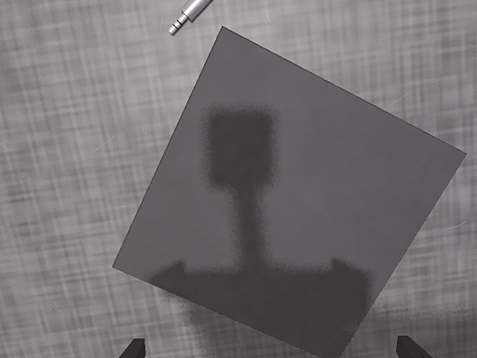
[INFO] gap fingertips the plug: 188 mm
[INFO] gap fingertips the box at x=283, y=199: 104 mm
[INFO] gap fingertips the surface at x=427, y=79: 203 mm
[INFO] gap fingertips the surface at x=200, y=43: 184 mm
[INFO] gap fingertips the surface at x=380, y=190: 125 mm
